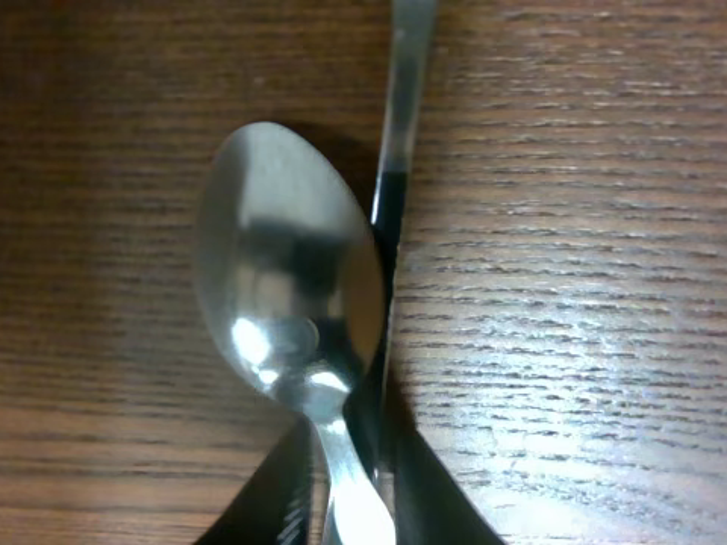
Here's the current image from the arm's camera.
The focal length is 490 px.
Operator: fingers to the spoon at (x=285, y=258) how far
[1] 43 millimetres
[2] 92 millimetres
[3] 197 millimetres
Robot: [1]
